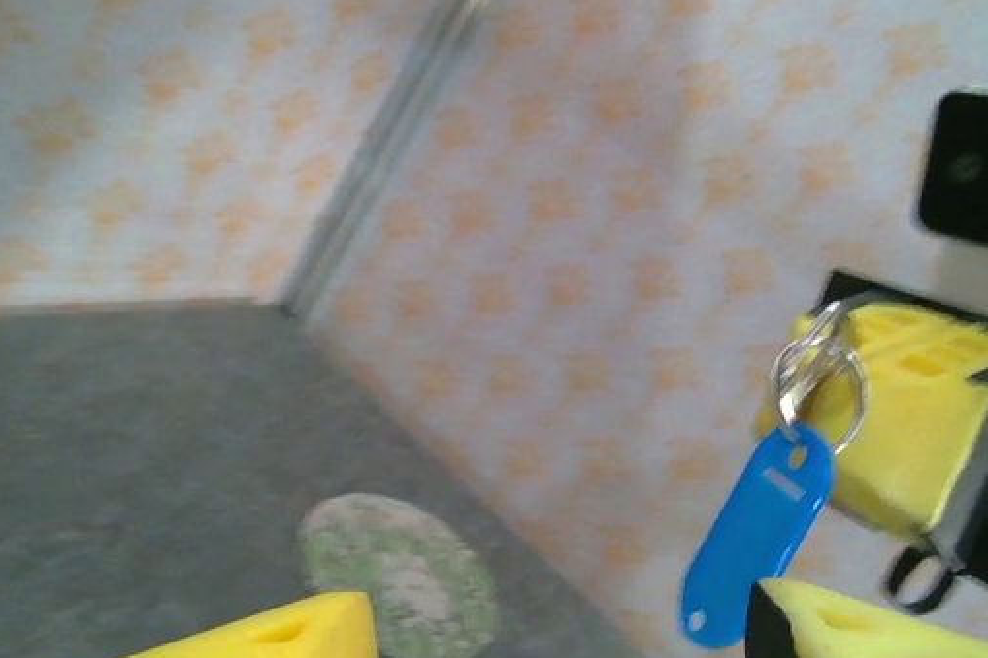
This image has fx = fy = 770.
Prompt: Across the image, toward the green round coaster near (371, 544), which way does the blue tag near (783, 490) need to go? Left or right?
Response: Left

Prompt: With the blue tag near (783, 490) as the destination, does the green round coaster near (371, 544) travel closer to the camera or farther from the camera?
Response: Closer

Prompt: Is the blue tag near (783, 490) too wide to fit between gripper fingers that open to 30 mm? (yes/no)
Response: No

